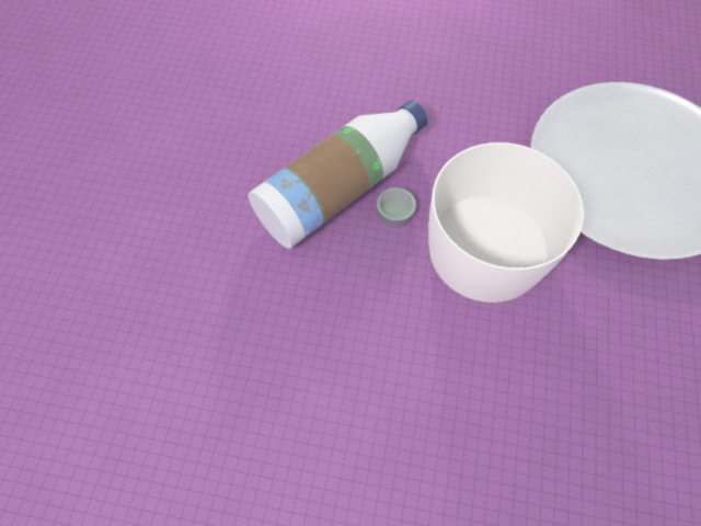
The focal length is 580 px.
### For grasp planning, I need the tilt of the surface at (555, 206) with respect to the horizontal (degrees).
around 85 degrees

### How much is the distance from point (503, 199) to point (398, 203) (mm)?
around 100 millimetres

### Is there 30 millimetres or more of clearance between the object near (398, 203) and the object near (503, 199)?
no

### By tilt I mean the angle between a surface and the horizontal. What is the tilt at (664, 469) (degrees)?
around 0 degrees

